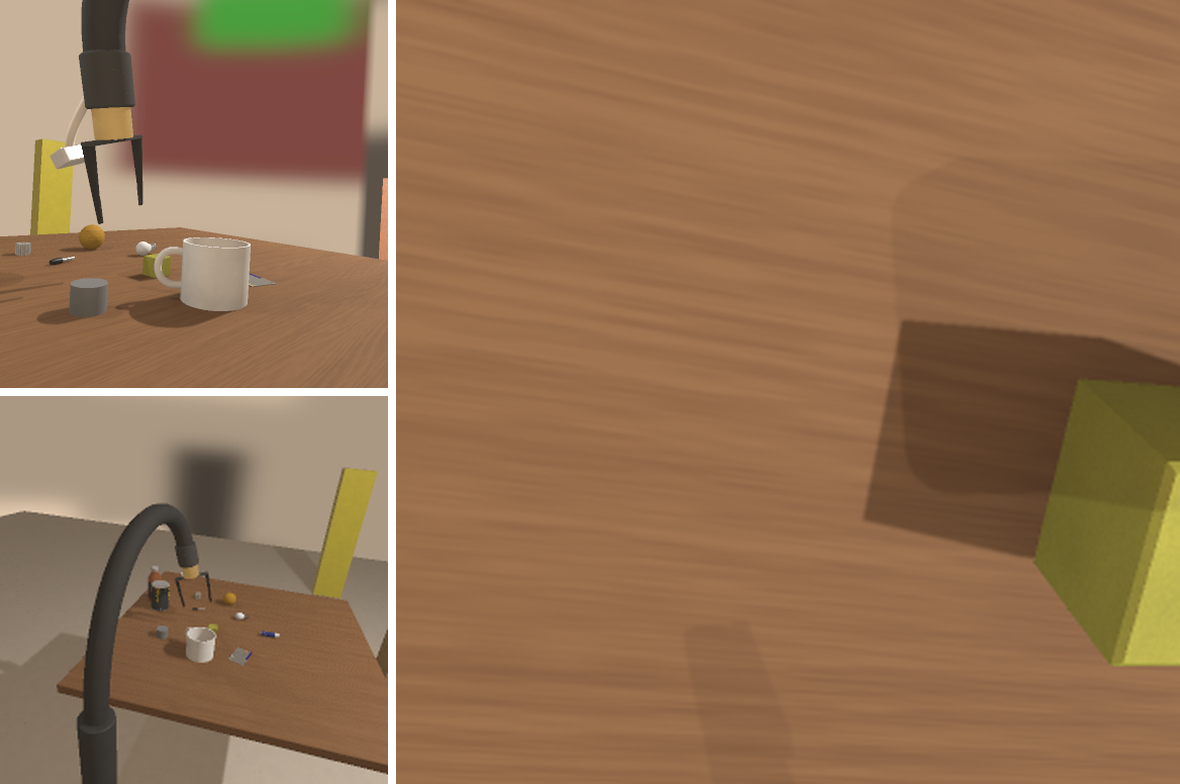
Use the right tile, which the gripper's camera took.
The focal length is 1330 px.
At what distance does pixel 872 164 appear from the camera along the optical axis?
185 mm

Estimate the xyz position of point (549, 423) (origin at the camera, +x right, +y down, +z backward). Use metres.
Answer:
(-0.033, 0.004, -0.190)

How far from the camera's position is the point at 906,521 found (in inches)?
8.21

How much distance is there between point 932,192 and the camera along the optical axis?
0.189 metres

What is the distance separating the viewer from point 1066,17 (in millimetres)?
183

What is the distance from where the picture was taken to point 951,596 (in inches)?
8.50

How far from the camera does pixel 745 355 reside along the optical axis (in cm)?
19.2

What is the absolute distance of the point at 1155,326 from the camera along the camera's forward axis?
8.05 inches

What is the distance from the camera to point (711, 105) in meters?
0.178

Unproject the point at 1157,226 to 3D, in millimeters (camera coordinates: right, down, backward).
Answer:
(56, -25, -198)

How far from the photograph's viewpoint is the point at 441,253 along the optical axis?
7.02 inches
